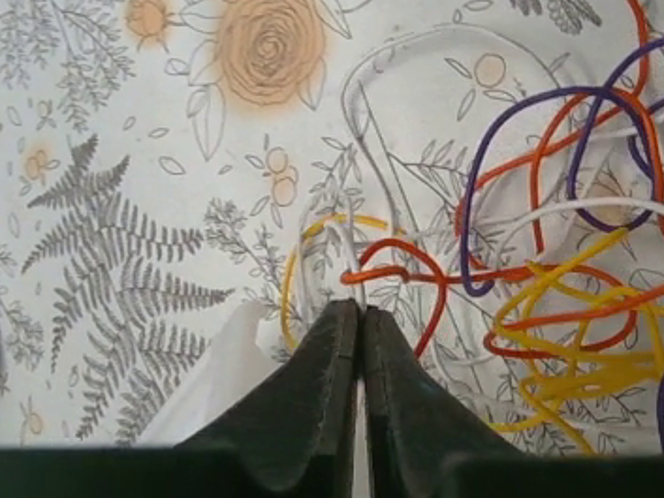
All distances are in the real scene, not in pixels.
The distance separating point [505, 203] and point [659, 59] is roughly 5.4cm.
The distance between the camera and point [659, 59] comes out to 17.8cm.
In camera coordinates, point [649, 147] has a depth of 17.5cm.
From the lens, point [631, 175] is about 18.3cm away.
The depth of point [544, 138] is 19.2cm.
